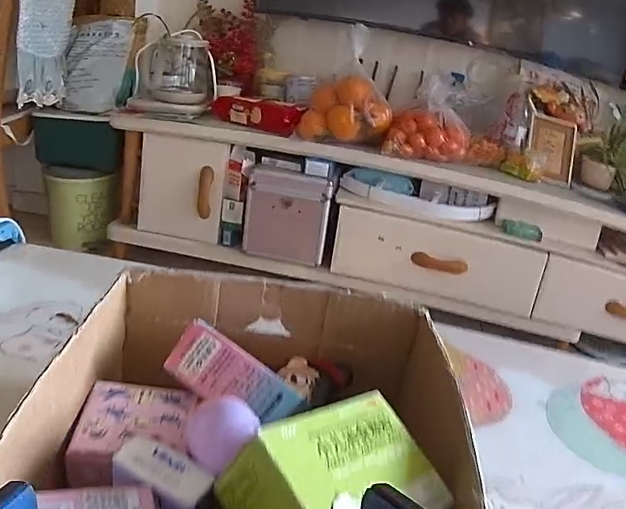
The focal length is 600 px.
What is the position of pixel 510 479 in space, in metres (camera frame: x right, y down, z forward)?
(0.152, 0.159, 0.404)

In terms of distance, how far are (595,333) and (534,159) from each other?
0.46 metres

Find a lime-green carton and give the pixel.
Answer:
(328, 474)

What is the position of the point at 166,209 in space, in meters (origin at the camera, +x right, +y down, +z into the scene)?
(-0.368, -0.120, 1.487)

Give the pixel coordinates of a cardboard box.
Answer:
[449,401]

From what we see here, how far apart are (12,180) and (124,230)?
0.55 meters

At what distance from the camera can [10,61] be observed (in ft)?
4.20

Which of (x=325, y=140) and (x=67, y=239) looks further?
(x=67, y=239)

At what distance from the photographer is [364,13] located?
148.8 centimetres

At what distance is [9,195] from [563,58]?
5.677 ft

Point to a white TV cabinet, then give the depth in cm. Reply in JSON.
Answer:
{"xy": [436, 257], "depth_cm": 141.7}

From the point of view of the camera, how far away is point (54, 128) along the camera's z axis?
1.50m

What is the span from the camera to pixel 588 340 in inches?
58.20

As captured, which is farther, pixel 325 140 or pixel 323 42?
pixel 323 42

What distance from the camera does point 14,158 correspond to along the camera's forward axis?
1.68 m

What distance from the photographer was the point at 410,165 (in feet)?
4.44

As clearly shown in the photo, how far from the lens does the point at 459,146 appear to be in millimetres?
1366

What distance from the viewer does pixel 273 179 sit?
1.41 meters

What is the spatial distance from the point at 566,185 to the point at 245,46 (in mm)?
905

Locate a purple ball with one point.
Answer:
[224,429]
